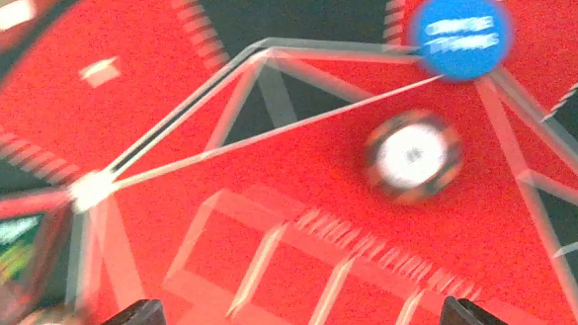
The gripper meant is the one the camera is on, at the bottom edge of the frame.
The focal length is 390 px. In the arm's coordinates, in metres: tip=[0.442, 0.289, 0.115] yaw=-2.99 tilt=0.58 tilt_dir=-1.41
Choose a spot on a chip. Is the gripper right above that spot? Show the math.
Chip: pixel (414, 150)
Going straight down, the gripper lands at: (302, 282)
Error right in the image: about 0.051 m
Error up in the image: about 0.060 m
Image right, in the arm's axes = (cos(yaw), sin(yaw)) = (cos(-2.99), sin(-2.99)) = (-0.989, -0.151)
Image up, in the arm's axes = (-sin(yaw), cos(yaw)) = (0.151, -0.989)
Move = error right * image right + error up * image up = 0.051 * (-0.989, -0.151) + 0.060 * (0.151, -0.989) = (-0.041, -0.067) m
New position = tip + move = (0.442, 0.289) + (-0.041, -0.067) = (0.401, 0.222) m
Distance to move = sqrt((-0.041)^2 + (-0.067)^2) = 0.079 m
Lined up (within 0.02 m)? 0.079 >= 0.02, so no
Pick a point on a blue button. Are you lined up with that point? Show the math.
Blue button: pixel (460, 29)
Going straight down, the gripper lands at: (302, 282)
Error right in the image: about 0.080 m
Error up in the image: about 0.126 m
Image right, in the arm's axes = (cos(yaw), sin(yaw)) = (cos(-2.99), sin(-2.99)) = (-0.989, -0.151)
Image up, in the arm's axes = (-sin(yaw), cos(yaw)) = (0.151, -0.989)
Move = error right * image right + error up * image up = 0.080 * (-0.989, -0.151) + 0.126 * (0.151, -0.989) = (-0.060, -0.137) m
New position = tip + move = (0.442, 0.289) + (-0.060, -0.137) = (0.382, 0.152) m
Distance to move = sqrt((-0.060)^2 + (-0.137)^2) = 0.150 m
Lined up (within 0.02 m)? 0.150 >= 0.02, so no
